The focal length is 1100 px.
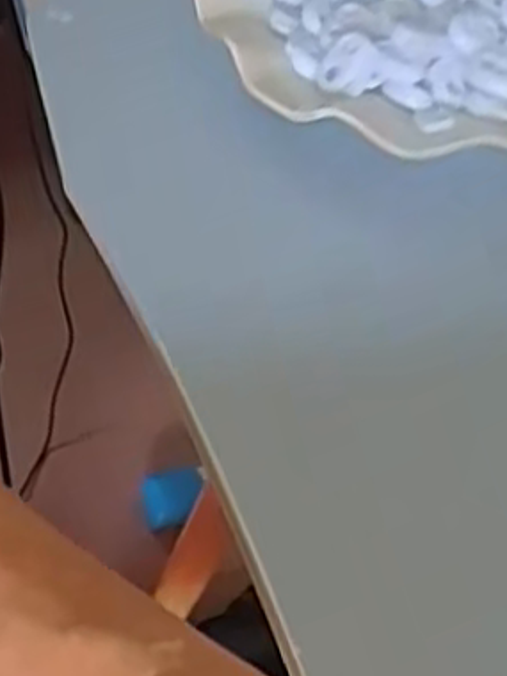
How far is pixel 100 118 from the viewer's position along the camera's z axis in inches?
17.21

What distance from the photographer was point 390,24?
1.273 feet

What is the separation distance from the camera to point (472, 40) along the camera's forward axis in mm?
385

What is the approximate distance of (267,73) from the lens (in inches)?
14.98

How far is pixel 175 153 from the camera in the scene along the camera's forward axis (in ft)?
1.42

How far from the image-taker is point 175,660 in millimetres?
220

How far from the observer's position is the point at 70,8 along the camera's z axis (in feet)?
1.41

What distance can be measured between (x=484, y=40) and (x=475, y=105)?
2.4 cm

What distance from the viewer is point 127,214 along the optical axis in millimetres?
452

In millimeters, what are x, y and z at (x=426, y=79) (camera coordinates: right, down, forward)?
(58, -86, 383)

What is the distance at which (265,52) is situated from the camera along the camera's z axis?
388 millimetres

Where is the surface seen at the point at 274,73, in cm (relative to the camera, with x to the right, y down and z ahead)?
(0.7, -8.8, 38.1)

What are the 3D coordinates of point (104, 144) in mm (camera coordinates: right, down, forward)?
(-59, -75, 443)
